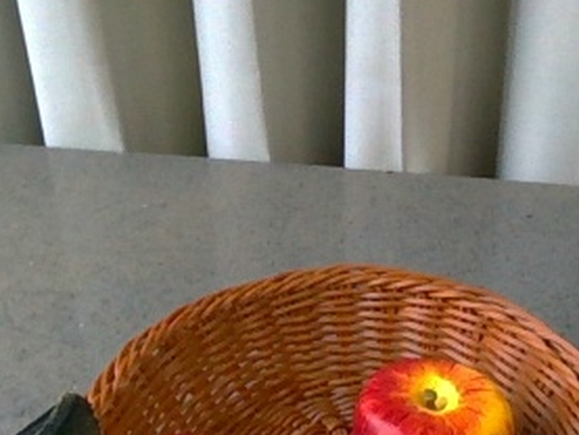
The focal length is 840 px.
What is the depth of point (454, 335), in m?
0.43
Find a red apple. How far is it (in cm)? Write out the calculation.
Pixel: (429, 417)
Opposite edges: (354, 424), (513, 429)
Apparent size = √((513 − 354)² + (429 − 424)²) = 159 px
True size ≈ 6.5 cm
Distance = focal length × true size ÷ apparent size = 840 × 6.5 ÷ 159 = 34.3 cm
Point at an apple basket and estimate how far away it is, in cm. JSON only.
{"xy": [258, 369], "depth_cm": 43.5}
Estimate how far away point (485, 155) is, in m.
0.72
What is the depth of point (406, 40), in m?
0.61
